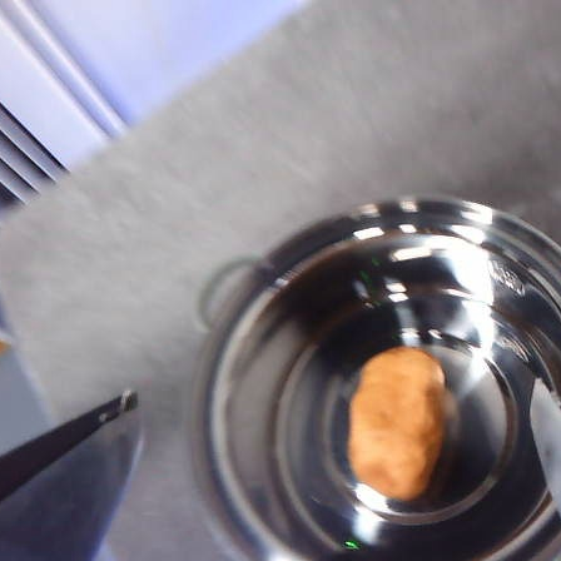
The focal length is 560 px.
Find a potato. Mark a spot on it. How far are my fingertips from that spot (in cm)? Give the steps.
Where the fingertips would meet: pixel (341, 407), depth ≈ 13.4 cm
Potato: pixel (397, 422), depth ≈ 32.5 cm
Forward = object depth − fingertip depth = 32.5 − 13.4 = 19.1 cm
Right of the fingertips ≈ 3.2 cm
Down from the fingertips ≈ 4.5 cm
Total distance = √(forward² + right² + down²) = √(19.1² + 3.2² + 4.5²) = 19.9 cm
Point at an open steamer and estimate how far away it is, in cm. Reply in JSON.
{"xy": [294, 313], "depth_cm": 38.7}
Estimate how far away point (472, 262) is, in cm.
35.3
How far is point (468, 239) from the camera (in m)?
0.342
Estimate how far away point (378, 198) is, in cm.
54.7
